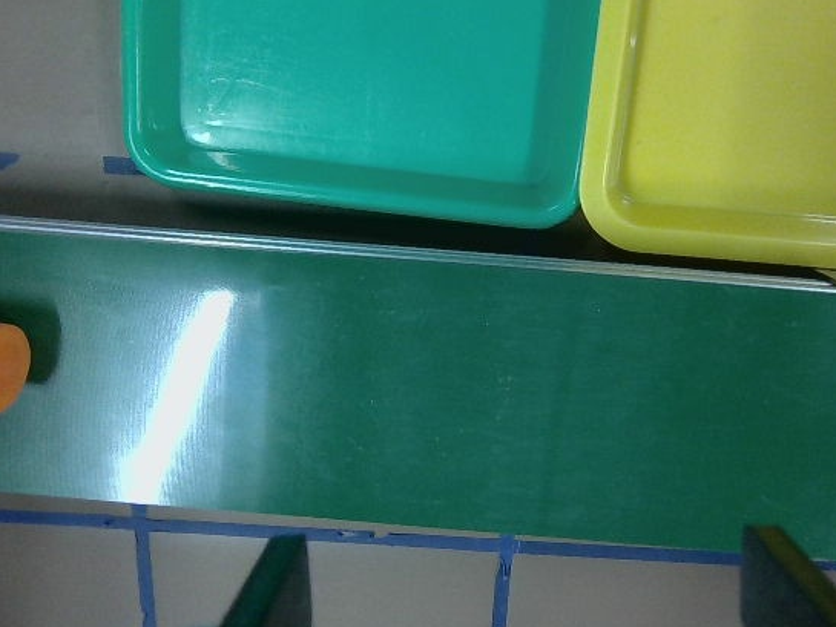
what correction lines the end effector up with the green tray at (398, 66)? horizontal and vertical
I need it in cm.
5.1 centimeters left, then 15.3 centimeters up
Estimate the left/right move needed to align the gripper with the plain orange cylinder at (2, 354). I need it in cm.
23.7 centimeters left
Approach-axis distance from fingertips to the green tray at (398, 66), please. I need it in cm.
roughly 24.8 centimeters
What's the approach-axis offset to the plain orange cylinder at (2, 354) from the fingertips (cm)?
roughly 18.3 centimeters
Along the tool's up/down axis, how far is the plain orange cylinder at (2, 354) from the gripper's pointing line (cm)?
0.6 centimeters up
